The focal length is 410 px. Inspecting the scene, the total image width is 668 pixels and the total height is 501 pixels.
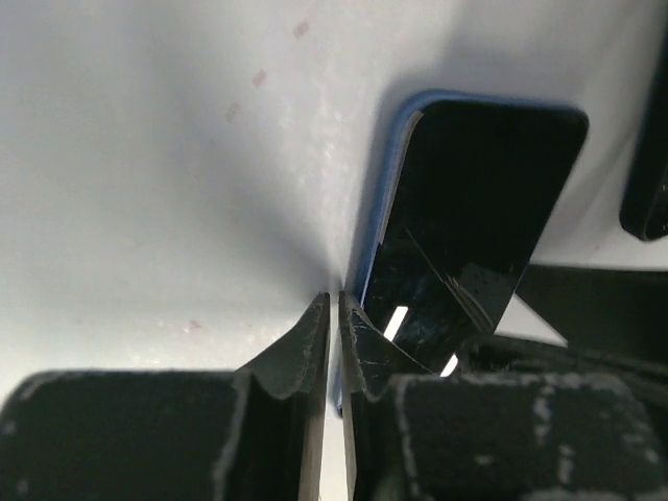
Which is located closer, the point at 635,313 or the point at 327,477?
the point at 635,313

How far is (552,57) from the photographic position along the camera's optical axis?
0.12 metres

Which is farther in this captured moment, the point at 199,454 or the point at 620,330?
the point at 620,330

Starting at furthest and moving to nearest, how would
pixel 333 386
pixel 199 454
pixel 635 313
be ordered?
pixel 333 386 > pixel 635 313 > pixel 199 454

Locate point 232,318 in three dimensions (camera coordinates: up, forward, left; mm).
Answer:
(-24, 140, 35)

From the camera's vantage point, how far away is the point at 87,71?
0.295 feet

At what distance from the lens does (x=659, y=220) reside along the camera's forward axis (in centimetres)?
17.6

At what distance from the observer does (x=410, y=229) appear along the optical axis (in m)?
0.13

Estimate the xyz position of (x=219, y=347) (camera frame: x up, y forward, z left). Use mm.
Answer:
(-35, 145, 41)

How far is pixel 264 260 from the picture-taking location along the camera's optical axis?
0.432ft

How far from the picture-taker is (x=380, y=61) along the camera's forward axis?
10.9 centimetres

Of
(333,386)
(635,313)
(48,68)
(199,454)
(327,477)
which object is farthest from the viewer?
(327,477)

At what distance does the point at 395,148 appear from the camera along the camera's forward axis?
4.78 inches

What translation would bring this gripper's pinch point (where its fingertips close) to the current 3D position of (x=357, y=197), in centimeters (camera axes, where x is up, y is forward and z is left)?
(3.4, -1.9, -0.9)

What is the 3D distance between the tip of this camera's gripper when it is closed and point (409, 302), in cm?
3.0

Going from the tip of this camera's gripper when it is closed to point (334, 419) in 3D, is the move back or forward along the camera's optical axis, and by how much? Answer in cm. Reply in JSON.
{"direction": "forward", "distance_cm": 4.4}

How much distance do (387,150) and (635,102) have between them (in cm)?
9.9

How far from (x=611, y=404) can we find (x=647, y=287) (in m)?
0.14

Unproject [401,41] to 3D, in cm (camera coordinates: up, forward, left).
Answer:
(5.6, 10.8, -1.8)

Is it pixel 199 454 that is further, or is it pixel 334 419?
pixel 334 419

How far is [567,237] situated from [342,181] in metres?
0.11

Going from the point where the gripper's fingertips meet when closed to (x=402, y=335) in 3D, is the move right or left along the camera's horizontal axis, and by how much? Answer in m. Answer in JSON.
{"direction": "right", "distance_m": 0.029}

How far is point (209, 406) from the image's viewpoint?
32 millimetres

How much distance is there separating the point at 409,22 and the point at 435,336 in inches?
4.59

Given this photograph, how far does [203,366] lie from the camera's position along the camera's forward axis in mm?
148

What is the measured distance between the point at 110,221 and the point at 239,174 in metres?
0.04

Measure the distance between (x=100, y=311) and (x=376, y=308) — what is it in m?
0.09
